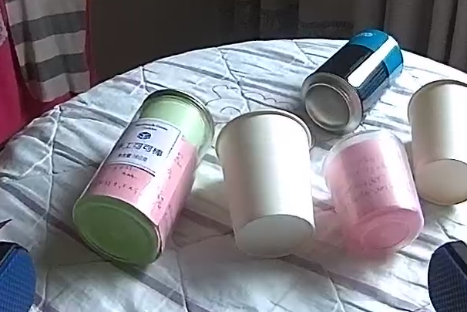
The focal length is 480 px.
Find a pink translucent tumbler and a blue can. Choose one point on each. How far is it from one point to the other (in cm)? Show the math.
Pink translucent tumbler: pixel (369, 177), depth ~ 30.0 cm
Blue can: pixel (344, 89), depth ~ 40.4 cm
Offset in the image plane ~ 6.2 cm
Depth offset = 40.4 - 30.0 = 10.4 cm
Total distance = sqrt(offset in the image plane**2 + depth offset**2) = sqrt(6.2**2 + 10.4**2) = 12.1 cm
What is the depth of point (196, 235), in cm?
33.6
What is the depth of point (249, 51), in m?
0.577
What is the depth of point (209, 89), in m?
0.505
